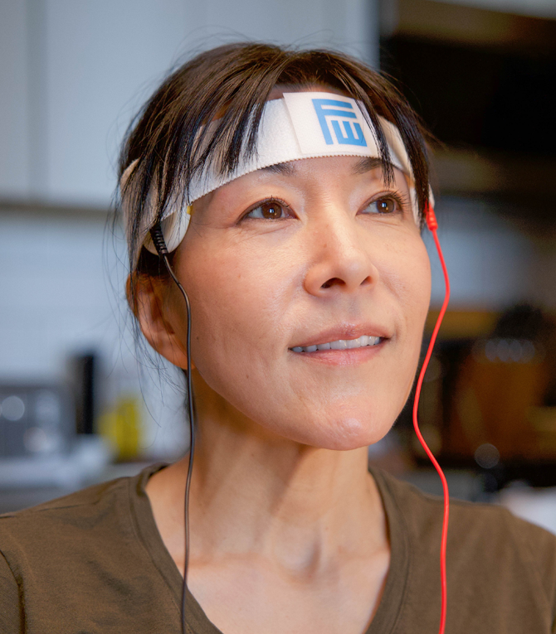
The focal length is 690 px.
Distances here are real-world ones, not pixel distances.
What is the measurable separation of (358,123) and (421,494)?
1.77ft

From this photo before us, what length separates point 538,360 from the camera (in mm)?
2422

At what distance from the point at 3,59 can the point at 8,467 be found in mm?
1230

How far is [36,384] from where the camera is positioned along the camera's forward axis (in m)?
2.10

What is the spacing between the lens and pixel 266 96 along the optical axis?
0.80 metres

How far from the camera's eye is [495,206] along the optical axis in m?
2.79

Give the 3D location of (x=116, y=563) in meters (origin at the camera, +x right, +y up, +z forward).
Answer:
(-0.19, -0.29, 0.80)

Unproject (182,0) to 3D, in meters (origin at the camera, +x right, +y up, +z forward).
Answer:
(-0.32, 1.05, 2.29)

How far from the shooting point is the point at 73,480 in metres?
1.99

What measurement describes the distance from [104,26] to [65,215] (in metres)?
0.62

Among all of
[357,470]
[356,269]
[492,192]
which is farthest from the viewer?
[492,192]

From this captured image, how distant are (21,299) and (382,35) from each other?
1.51 m

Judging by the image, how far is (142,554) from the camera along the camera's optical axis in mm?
810

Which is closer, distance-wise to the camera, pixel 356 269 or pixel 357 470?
pixel 356 269

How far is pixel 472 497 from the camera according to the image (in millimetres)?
2040

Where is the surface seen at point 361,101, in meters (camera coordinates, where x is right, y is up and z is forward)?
(0.10, 0.27, 0.85)

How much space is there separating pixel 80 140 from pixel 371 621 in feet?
5.96

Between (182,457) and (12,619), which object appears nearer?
(12,619)

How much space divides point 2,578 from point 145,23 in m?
1.96

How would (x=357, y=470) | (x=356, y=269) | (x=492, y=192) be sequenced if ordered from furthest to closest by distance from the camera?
(x=492, y=192)
(x=357, y=470)
(x=356, y=269)

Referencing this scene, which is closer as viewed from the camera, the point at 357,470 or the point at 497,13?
the point at 357,470

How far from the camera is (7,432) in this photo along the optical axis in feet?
6.64

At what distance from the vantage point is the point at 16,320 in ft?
7.84
